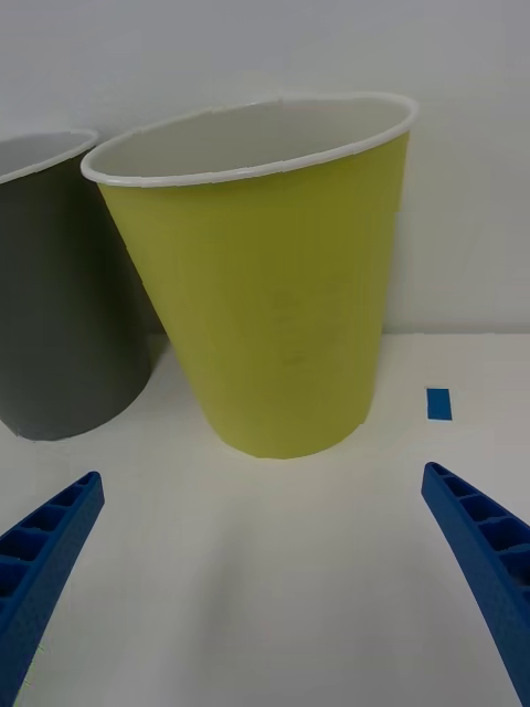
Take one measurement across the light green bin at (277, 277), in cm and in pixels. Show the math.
True span ≈ 28.8 cm
Opposite edges: (243, 106), (301, 456)
Span in the image = √((301 − 243)² + (456 − 106)²) = 355 px
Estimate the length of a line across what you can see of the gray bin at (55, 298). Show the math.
True span ≈ 27.6 cm
Opposite edges: (80, 132), (80, 434)
Span in the image = 434 − 132 = 302 px
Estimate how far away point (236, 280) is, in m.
0.236
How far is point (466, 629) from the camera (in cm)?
24.1
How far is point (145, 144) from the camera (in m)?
0.324
